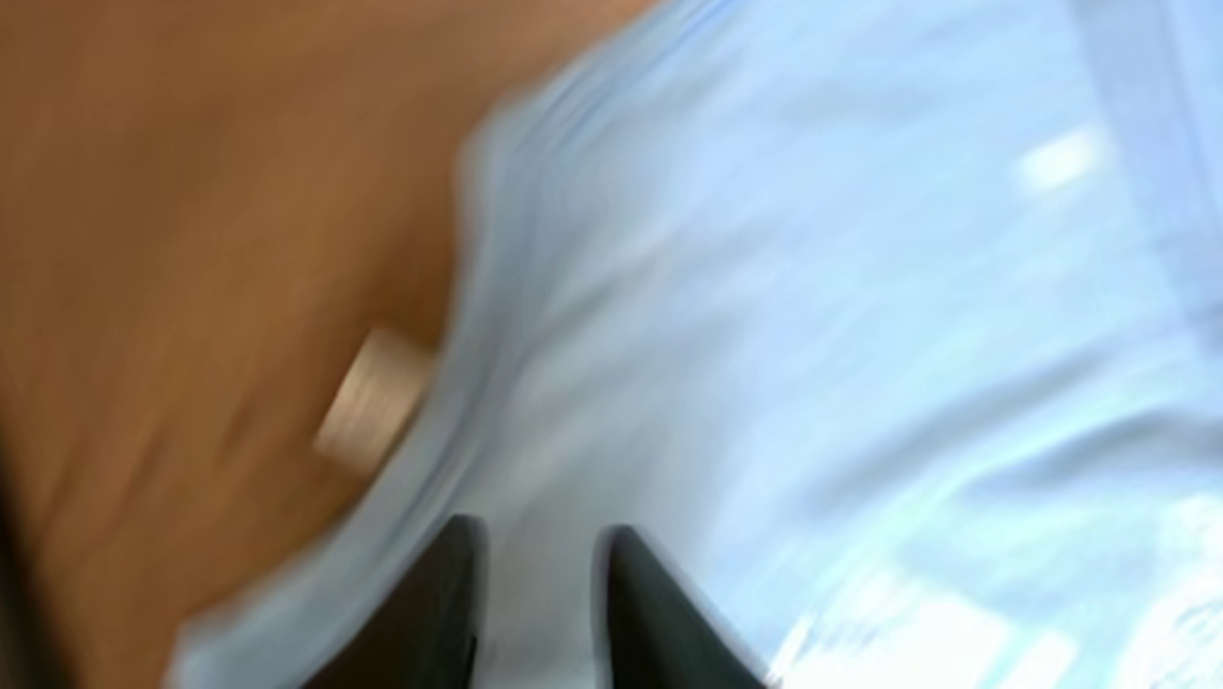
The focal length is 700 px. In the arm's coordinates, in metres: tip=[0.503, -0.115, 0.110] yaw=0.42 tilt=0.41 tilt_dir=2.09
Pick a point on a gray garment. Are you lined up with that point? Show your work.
Gray garment: at (835, 344)
Spot straight below the gripper: (559, 396)
Gap right in the image ≈ 0.081 m
Gap up in the image ≈ 0.017 m
Image right, in the arm's axes = (cos(yaw), sin(yaw)) = (cos(0.42), sin(0.42)) = (0.913, 0.408)
Image up, in the arm's axes = (-sin(yaw), cos(yaw)) = (-0.408, 0.913)
Move = gap right * image right + gap up * image up = 0.081 * (0.913, 0.408) + 0.017 * (-0.408, 0.913) = (0.067, 0.049) m
Goal = tip + move = (0.503, -0.115) + (0.067, 0.049) = (0.570, -0.066) m
Length of the move = sqrt(0.067^2 + 0.049^2) = 0.083 m
Lined up (within 0.02 m)? 0.083 >= 0.02, so no
